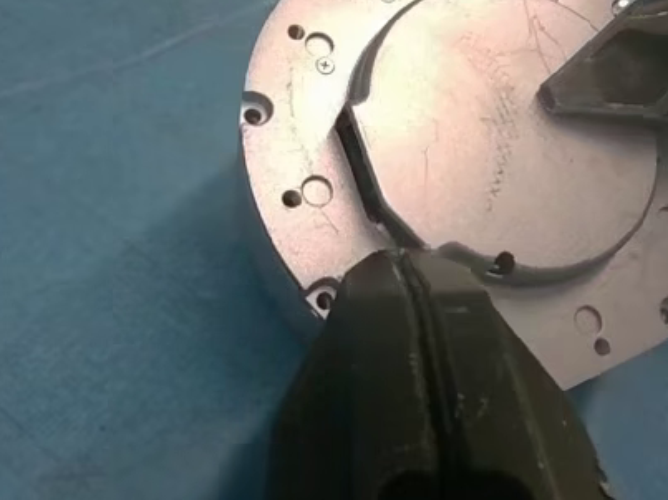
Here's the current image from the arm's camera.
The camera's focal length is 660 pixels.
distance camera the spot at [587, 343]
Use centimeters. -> 11.4 centimeters
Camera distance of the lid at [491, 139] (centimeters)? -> 11.8 centimeters
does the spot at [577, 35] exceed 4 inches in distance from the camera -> yes
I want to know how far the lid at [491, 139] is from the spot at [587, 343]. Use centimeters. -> 4.0 centimeters
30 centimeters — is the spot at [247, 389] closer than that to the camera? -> yes
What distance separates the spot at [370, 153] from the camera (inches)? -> 4.4 inches
